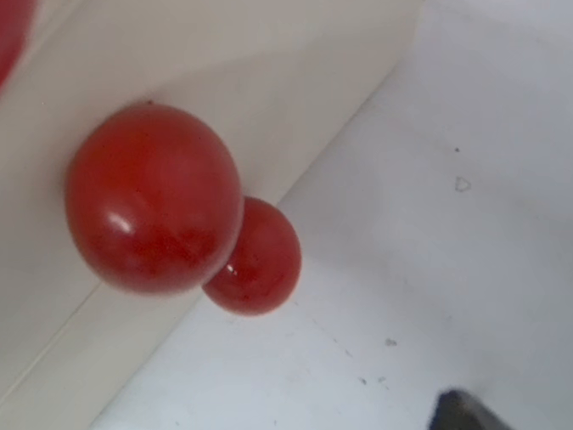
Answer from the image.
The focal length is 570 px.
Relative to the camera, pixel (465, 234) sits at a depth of 204mm.
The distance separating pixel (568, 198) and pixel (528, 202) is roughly 11mm.
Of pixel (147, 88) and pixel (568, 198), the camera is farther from pixel (568, 198).
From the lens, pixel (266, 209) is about 155mm away.
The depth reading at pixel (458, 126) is 210mm.
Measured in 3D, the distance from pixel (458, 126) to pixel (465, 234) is 34mm.
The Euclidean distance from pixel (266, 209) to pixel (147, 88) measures 65mm.
